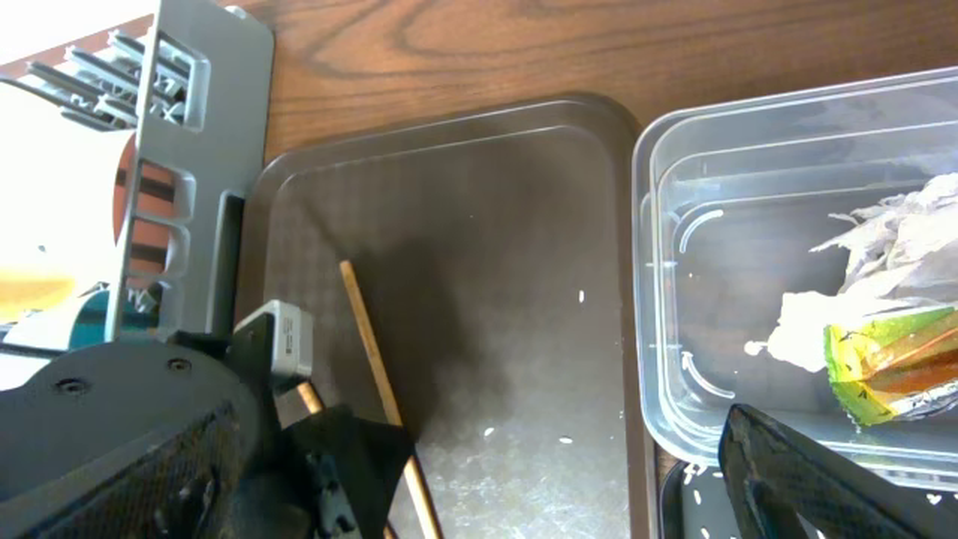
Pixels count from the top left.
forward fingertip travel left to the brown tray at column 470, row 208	243 mm
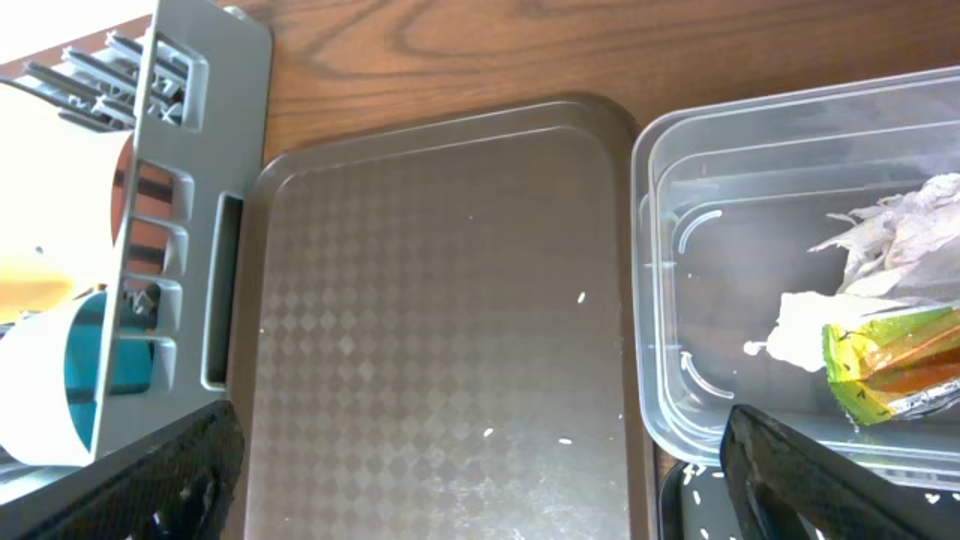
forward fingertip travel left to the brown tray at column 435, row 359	194 mm
